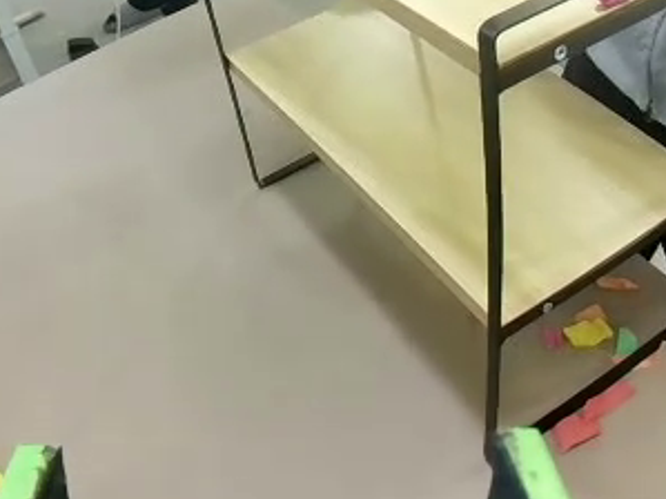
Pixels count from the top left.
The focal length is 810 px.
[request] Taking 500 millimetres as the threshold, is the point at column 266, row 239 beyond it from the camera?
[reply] Yep
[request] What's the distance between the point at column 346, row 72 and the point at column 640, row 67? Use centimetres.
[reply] About 31.8 centimetres.
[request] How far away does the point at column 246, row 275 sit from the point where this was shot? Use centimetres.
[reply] Somewhere near 75.7 centimetres.
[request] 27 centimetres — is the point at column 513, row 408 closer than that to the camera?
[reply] Nope
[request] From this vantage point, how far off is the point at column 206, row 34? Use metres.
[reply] Around 1.084 metres.
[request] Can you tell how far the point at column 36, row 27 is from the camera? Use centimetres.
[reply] The point at column 36, row 27 sits about 305.9 centimetres away.
